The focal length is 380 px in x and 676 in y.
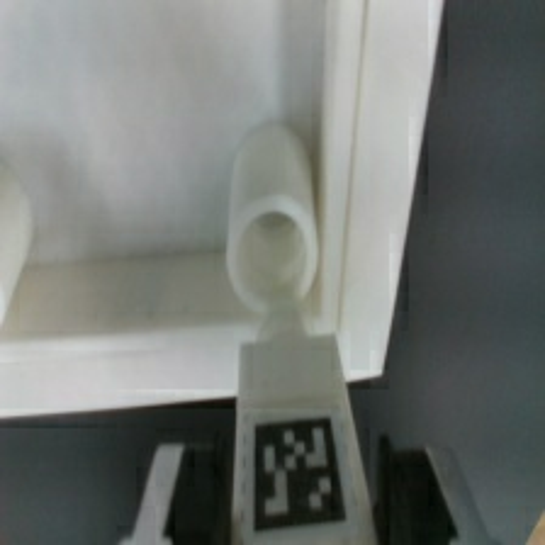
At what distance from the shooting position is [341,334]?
0.16 meters

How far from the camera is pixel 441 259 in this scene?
18.2cm

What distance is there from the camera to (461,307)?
19.6cm

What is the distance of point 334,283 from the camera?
0.475ft

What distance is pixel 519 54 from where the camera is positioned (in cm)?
14.3

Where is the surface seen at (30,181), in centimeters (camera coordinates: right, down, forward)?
(-9.6, -1.9, 15.0)

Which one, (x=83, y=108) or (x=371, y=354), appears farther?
(x=371, y=354)

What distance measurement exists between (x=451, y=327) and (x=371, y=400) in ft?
0.16

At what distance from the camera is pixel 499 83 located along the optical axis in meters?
0.15

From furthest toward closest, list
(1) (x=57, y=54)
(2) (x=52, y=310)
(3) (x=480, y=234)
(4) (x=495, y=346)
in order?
(4) (x=495, y=346), (3) (x=480, y=234), (2) (x=52, y=310), (1) (x=57, y=54)

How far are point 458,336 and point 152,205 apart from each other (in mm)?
160

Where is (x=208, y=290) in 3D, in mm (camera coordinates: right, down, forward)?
(-28, 5, 158)

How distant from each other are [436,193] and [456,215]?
0.51 inches

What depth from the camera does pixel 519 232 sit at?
178 millimetres

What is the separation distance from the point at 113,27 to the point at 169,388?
8.2 cm

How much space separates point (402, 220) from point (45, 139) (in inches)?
5.19

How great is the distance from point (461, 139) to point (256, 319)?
0.302ft

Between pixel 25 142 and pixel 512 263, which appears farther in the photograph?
pixel 512 263

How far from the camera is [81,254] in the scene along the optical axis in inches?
6.50

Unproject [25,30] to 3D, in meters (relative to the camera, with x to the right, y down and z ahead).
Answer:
(-0.084, -0.045, 0.128)

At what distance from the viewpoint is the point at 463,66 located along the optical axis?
14.4 centimetres

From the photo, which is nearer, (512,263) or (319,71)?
(319,71)

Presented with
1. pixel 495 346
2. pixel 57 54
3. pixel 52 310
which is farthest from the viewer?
pixel 495 346
